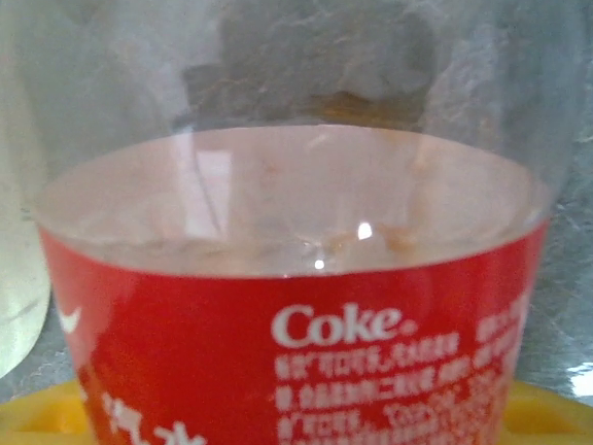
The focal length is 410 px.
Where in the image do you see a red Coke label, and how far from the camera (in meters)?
(294, 318), 0.043 meters

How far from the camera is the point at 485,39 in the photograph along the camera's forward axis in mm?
69

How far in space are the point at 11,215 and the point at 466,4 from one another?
12.8 cm

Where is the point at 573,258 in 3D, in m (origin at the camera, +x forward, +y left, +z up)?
(0.076, -0.052, -0.007)

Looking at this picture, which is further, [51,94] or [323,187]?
[51,94]

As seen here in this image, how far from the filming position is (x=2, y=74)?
0.11 m

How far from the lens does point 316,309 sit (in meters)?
0.04

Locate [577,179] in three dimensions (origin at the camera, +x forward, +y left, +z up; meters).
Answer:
(0.072, -0.049, 0.008)

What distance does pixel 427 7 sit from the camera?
0.07 meters

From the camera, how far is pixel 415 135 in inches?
3.10

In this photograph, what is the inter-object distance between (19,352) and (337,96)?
0.505 ft

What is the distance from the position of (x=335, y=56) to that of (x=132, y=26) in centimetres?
5.0

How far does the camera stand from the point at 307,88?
0.08 metres

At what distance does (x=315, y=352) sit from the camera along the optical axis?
4.4cm

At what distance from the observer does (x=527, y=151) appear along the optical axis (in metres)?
0.07

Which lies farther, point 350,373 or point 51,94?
point 51,94

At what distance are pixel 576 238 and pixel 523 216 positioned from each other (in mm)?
10

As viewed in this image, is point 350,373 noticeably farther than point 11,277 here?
No
